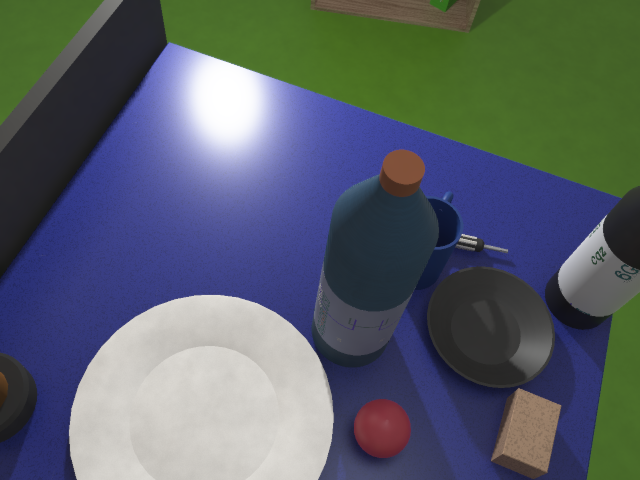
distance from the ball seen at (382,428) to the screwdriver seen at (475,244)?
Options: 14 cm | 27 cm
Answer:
27 cm
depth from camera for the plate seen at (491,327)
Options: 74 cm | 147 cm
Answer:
74 cm
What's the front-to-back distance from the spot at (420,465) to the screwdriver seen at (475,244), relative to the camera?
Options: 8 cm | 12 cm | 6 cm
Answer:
12 cm
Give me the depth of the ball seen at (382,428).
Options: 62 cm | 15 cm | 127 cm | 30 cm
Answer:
62 cm
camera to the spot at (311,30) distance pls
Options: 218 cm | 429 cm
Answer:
218 cm
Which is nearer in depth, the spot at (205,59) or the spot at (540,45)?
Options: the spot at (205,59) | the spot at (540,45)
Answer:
the spot at (205,59)
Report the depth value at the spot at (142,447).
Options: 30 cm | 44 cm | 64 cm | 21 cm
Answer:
64 cm
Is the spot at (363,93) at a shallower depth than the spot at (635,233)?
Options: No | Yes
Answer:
No
